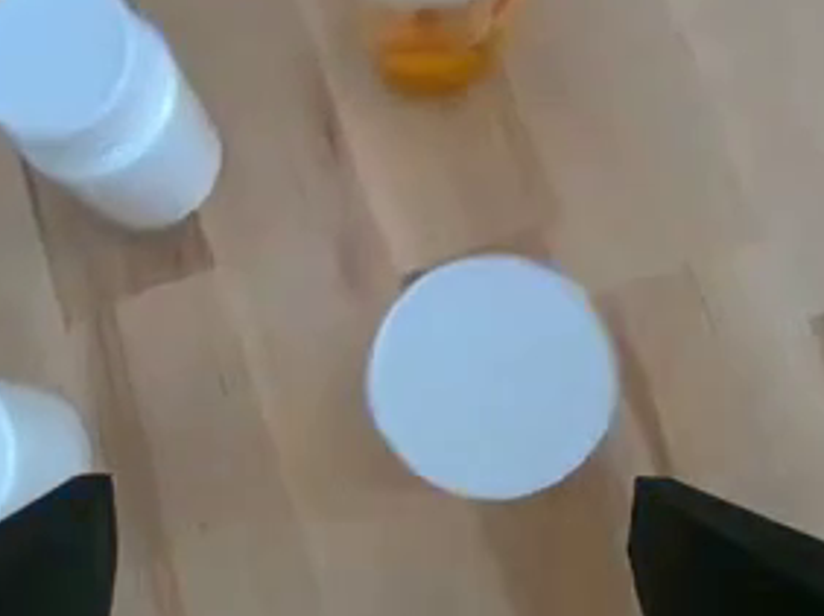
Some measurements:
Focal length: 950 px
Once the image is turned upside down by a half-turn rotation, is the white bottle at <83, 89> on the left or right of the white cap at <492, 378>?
Right.
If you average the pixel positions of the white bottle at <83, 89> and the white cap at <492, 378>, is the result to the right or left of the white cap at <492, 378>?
Left.
